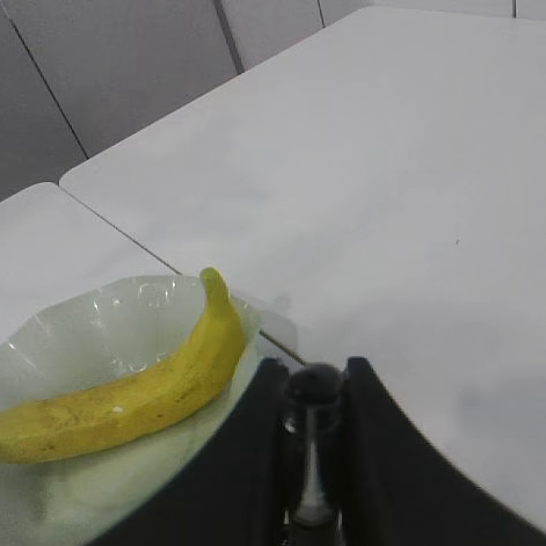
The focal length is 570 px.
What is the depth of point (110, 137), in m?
1.361
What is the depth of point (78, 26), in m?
1.222
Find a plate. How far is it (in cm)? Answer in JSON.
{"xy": [4, 509], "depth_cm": 34.5}
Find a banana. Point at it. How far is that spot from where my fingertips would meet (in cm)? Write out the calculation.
Where the fingertips would meet: at (311, 375), depth ≈ 12.1 cm
Banana: at (99, 417), depth ≈ 37.2 cm
Ahead = object depth - fingertip depth = 37.2 - 12.1 = 25.1 cm
Right of the fingertips ≈ -14.0 cm
Down from the fingertips ≈ 8.0 cm
Distance = √(ahead² + right² + down²) = √(25.1² + (-14.0)² + 8.0²) = 29.8 cm
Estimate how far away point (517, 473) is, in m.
0.319
